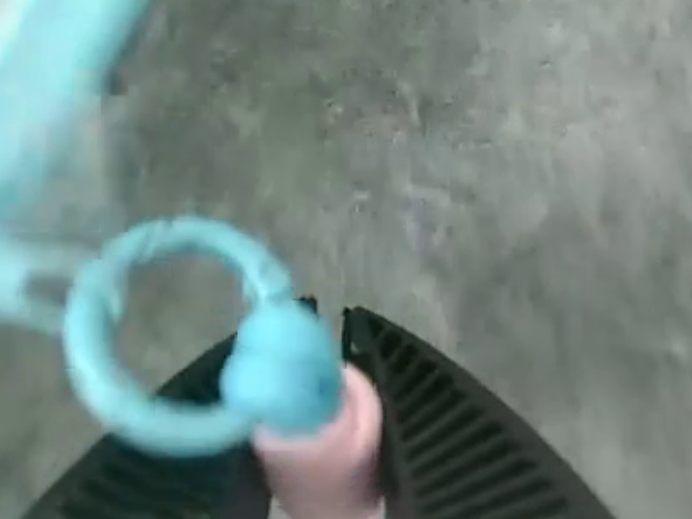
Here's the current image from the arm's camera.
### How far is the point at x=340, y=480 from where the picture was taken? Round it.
Depth: 11cm.

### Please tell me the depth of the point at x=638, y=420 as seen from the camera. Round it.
It's roughly 18cm from the lens.

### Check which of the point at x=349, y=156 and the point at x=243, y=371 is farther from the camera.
The more distant is the point at x=349, y=156.

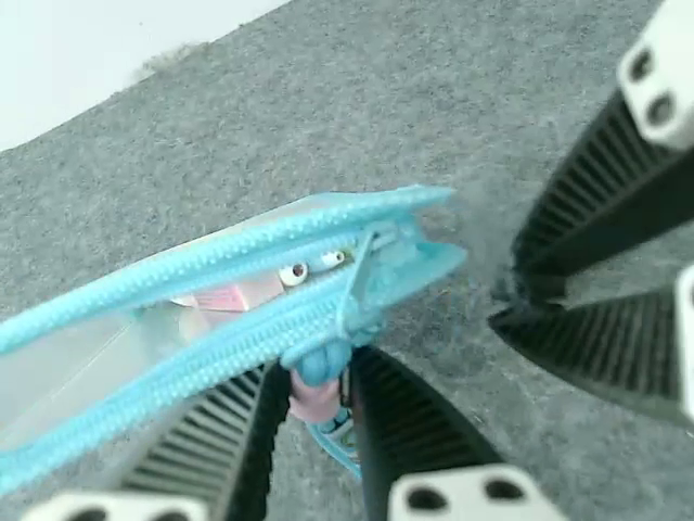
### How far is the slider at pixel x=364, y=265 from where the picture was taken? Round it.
Depth: 10cm.

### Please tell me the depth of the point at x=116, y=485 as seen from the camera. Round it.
It's roughly 7cm from the lens.

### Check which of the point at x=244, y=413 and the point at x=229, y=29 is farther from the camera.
The more distant is the point at x=229, y=29.

